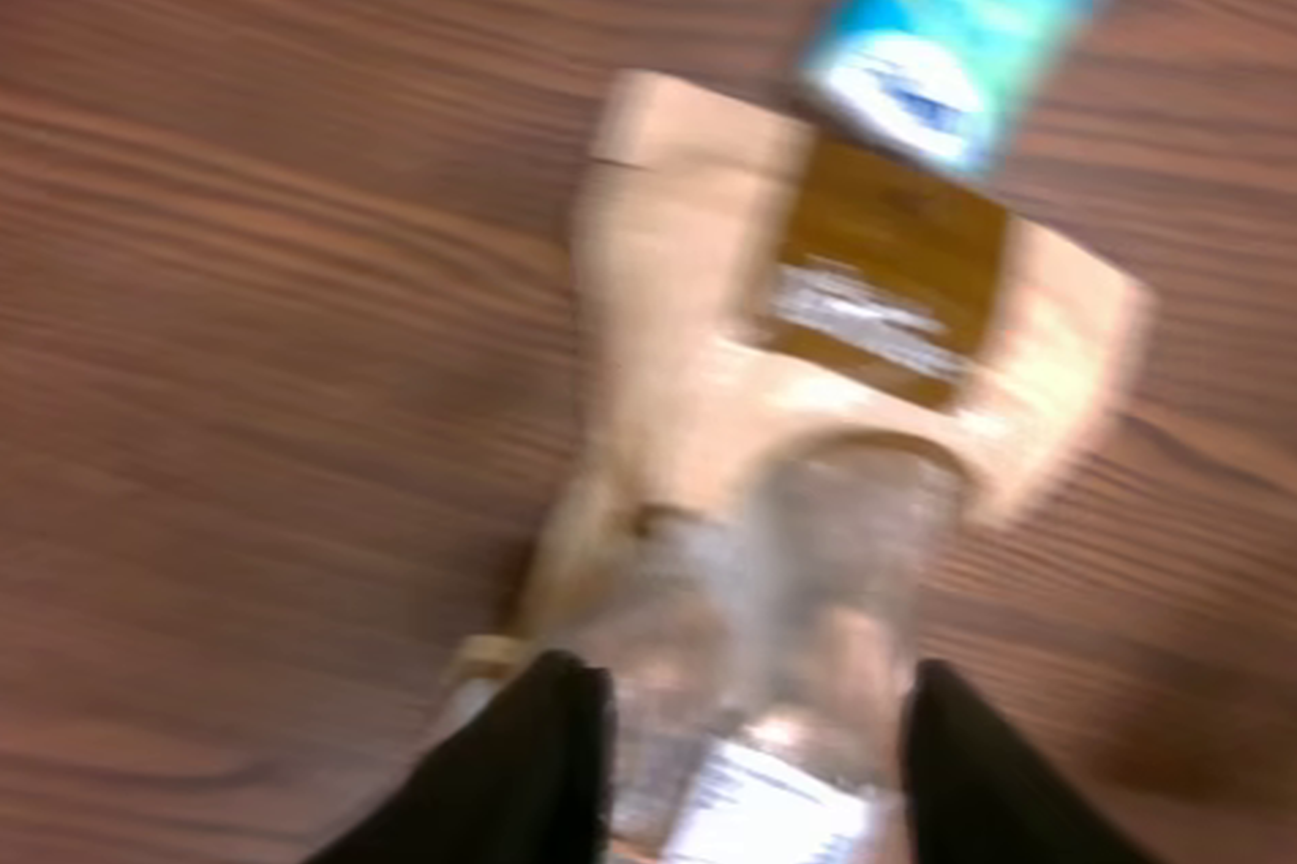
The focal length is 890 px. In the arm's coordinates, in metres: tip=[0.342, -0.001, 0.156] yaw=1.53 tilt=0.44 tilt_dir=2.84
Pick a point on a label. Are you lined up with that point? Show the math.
Label: pixel (873, 298)
Where the gripper would land: (680, 502)
Offset right in the picture ≈ 0.047 m
Offset up in the picture ≈ 0.052 m
Picture right, in the arm's axes = (cos(yaw), sin(yaw)) = (cos(1.53), sin(1.53)) = (0.041, 0.999)
Picture up, in the arm's axes = (-sin(yaw), cos(yaw)) = (-0.999, 0.041)
Move = offset right × picture right + offset up × picture up = 0.047 × (0.041, 0.999) + 0.052 × (-0.999, 0.041) = (-0.050, 0.049) m
Goal = tip + move = (0.342, -0.001) + (-0.050, 0.049) = (0.292, 0.048) m
Distance to move = √((-0.050)² + 0.049²) = 0.070 m
Lined up (within 0.02 m)? 0.070 ≥ 0.02, so no
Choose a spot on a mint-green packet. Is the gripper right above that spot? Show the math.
Mint-green packet: pixel (971, 1)
Where the gripper would land: (680, 502)
Offset right in the picture ≈ 0.074 m
Offset up in the picture ≈ 0.130 m
Picture right, in the arm's axes = (cos(yaw), sin(yaw)) = (cos(1.53), sin(1.53)) = (0.041, 0.999)
Picture up, in the arm's axes = (-sin(yaw), cos(yaw)) = (-0.999, 0.041)
Move = offset right × picture right + offset up × picture up = 0.074 × (0.041, 0.999) + 0.130 × (-0.999, 0.041) = (-0.127, 0.079) m
Goal = tip + move = (0.342, -0.001) + (-0.127, 0.079) = (0.215, 0.078) m
Distance to move = √((-0.127)² + 0.079²) = 0.150 m
Lined up (within 0.02 m)? 0.150 ≥ 0.02, so no
